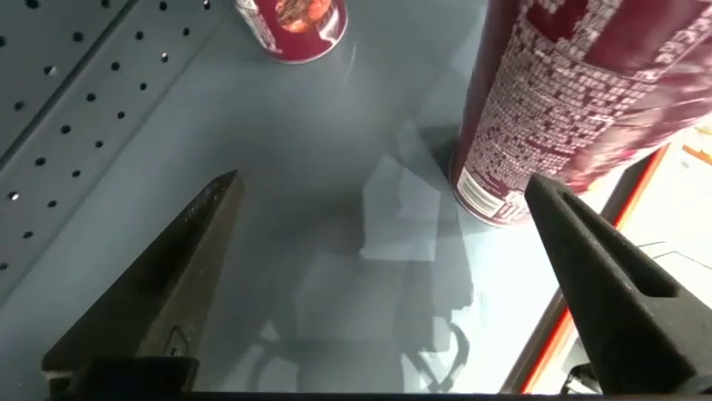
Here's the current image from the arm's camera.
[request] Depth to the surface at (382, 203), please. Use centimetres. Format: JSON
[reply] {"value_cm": 21.5}
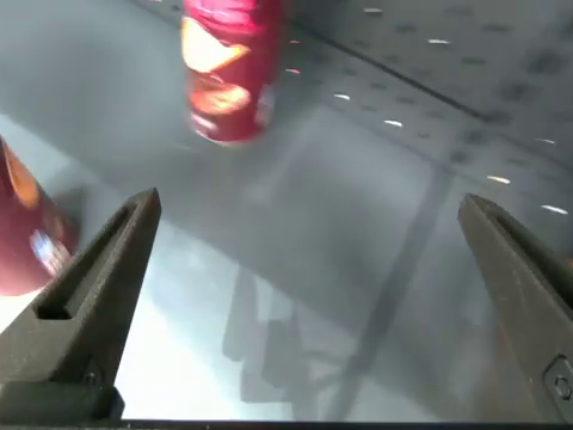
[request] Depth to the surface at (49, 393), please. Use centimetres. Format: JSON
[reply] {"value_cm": 6.2}
